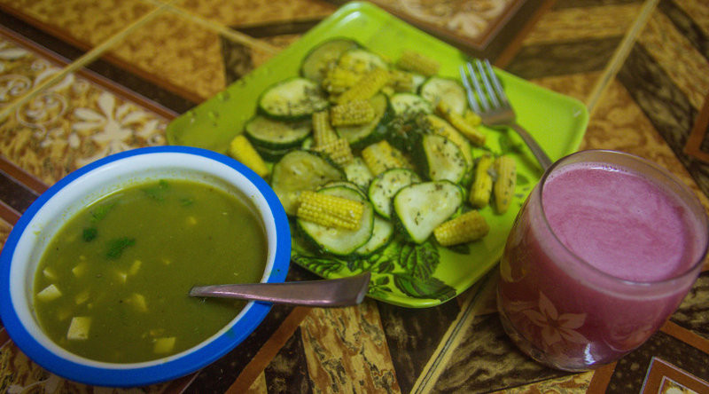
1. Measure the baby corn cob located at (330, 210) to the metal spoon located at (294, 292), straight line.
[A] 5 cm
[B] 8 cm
B
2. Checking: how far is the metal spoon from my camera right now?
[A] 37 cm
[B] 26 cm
B
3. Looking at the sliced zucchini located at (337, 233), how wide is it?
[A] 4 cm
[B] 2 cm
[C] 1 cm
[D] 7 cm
A
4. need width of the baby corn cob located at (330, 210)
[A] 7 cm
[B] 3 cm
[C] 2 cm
C
